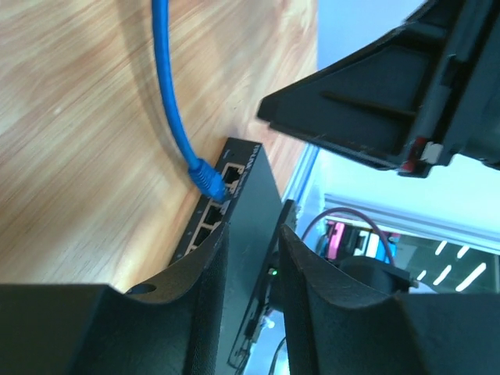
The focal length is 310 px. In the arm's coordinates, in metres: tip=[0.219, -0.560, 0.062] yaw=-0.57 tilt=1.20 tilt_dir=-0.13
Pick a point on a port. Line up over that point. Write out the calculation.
Port: pixel (214, 215)
Spot straight below the gripper: (169, 210)
Offset right in the image ≈ 0.025 m
Offset up in the image ≈ -0.013 m
Image right, in the arm's axes = (cos(yaw), sin(yaw)) = (cos(-0.57), sin(-0.57)) = (0.842, -0.540)
Image up, in the arm's axes = (-sin(yaw), cos(yaw)) = (0.540, 0.842)
Move = offset right × image right + offset up × image up = 0.025 × (0.842, -0.540) + (-0.013) × (0.540, 0.842) = (0.014, -0.024) m
Goal = tip + move = (0.219, -0.560) + (0.014, -0.024) = (0.233, -0.584) m
Distance to move = √(0.014² + (-0.024)²) = 0.028 m
Lined up to begin with (within 0.02 m)? 0.028 ≥ 0.02, so no
